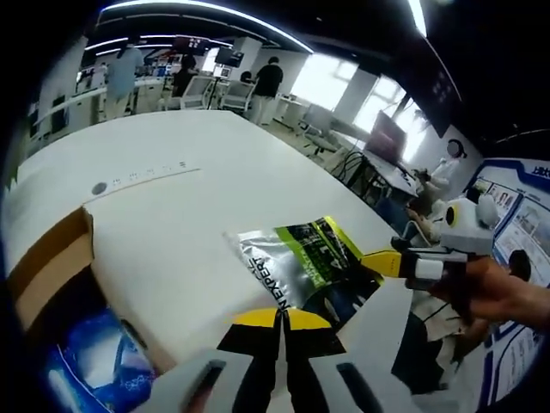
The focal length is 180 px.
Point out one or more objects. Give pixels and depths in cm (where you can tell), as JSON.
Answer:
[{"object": "pouch", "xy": [305, 262], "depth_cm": 20.3}, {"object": "shoe box", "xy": [51, 258]}]

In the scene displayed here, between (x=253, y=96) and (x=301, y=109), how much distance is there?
1420mm

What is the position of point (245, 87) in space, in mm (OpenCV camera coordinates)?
(-592, -2137, 2192)

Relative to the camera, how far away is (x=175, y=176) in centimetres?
32.7

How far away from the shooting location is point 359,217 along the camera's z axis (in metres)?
0.502

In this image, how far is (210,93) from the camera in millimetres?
2547

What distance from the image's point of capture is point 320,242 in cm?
21.1

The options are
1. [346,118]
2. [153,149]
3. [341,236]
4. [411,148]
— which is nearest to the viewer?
[341,236]

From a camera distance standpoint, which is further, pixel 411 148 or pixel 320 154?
pixel 411 148

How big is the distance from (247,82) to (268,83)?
396 millimetres

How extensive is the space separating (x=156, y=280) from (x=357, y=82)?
183.45 inches

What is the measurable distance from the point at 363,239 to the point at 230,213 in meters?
0.322

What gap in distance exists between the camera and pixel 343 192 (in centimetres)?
58.4

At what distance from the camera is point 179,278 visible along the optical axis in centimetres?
19.8

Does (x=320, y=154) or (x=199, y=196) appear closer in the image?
(x=199, y=196)

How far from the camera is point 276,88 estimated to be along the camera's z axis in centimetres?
246.8

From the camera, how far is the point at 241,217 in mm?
320

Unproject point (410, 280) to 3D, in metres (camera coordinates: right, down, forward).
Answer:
(0.148, 0.066, 0.166)
